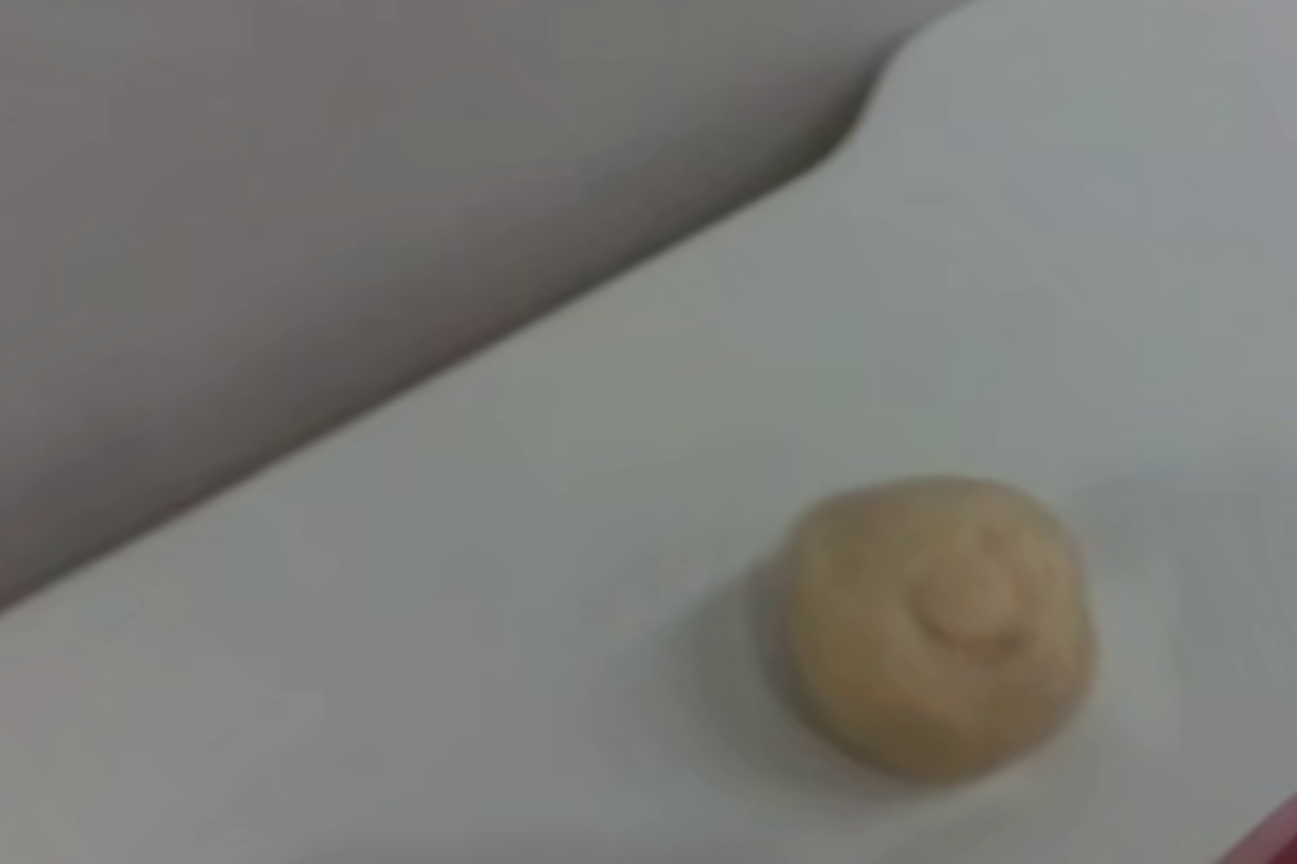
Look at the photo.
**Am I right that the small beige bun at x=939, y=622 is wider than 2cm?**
yep

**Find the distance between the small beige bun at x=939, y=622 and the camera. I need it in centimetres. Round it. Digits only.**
33

